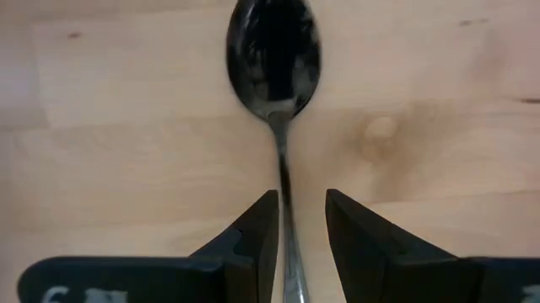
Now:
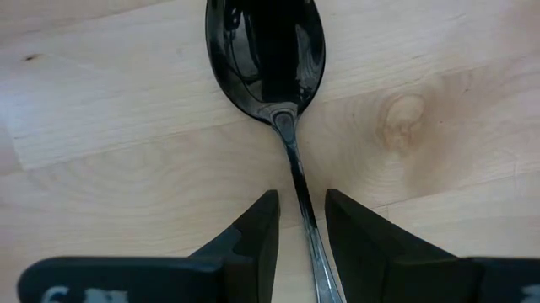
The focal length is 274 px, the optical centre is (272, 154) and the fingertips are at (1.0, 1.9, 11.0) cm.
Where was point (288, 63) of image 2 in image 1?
[288, 75]
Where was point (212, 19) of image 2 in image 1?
[232, 32]
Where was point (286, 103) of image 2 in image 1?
[281, 106]
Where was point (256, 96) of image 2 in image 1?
[258, 97]
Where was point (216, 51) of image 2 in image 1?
[233, 55]
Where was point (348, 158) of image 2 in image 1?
[328, 161]
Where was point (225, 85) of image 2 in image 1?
[236, 83]
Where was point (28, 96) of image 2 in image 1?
[64, 68]
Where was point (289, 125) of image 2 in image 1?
[282, 125]
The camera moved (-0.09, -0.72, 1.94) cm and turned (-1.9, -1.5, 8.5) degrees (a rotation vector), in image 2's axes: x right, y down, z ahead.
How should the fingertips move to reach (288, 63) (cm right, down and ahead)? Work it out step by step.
Same point in image 1: (288, 75)
Lens distortion: small
With the camera's turn undone = (288, 75) rotated by (1.9, 1.5, -8.5) degrees = (283, 63)
Shift in x = 283 - 288 = -5 px, too small to triangulate
Estimated depth ~ 9.7 cm
Right of the camera = (x - centre x) * depth / focal length = (288 - 272) * 9.7 / 274 = 0.6 cm
Down from the camera = (y - centre y) * depth / focal length = (63 - 154) * 9.7 / 274 = -3.2 cm
Offset = (right, down, depth) - fingertips = (0.6, -3.2, 9.7) - (1.0, 1.9, 11.0) = (-0.4, -5.1, -1.3) cm
Would the fingertips close on that exact spot? no
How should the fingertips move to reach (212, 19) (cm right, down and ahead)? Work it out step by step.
Same point in image 1: (232, 32)
Lens distortion: small
With the camera's turn undone = (232, 32) rotated by (1.9, 1.5, -8.5) degrees = (220, 28)
Shift in y = 28 - 19 = 9 px, too small to triangulate
Estimated depth ~ 9.6 cm
Right of the camera = (x - centre x) * depth / focal length = (212 - 272) * 9.6 / 274 = -2.1 cm
Down from the camera = (y - centre y) * depth / focal length = (19 - 154) * 9.6 / 274 = -4.7 cm
Offset = (right, down, depth) - fingertips = (-2.1, -4.7, 9.6) - (1.0, 1.9, 11.0) = (-3.1, -6.6, -1.4) cm
Would the fingertips close on that exact spot? no
